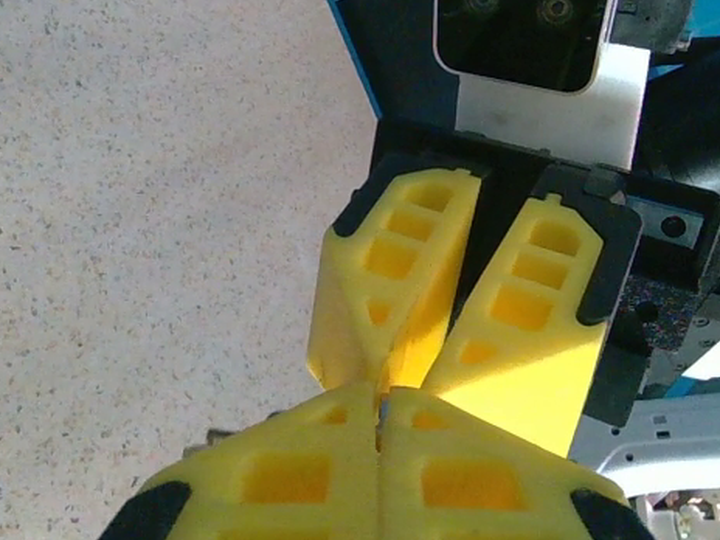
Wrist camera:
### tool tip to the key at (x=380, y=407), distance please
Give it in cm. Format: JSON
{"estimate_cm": 1.3}

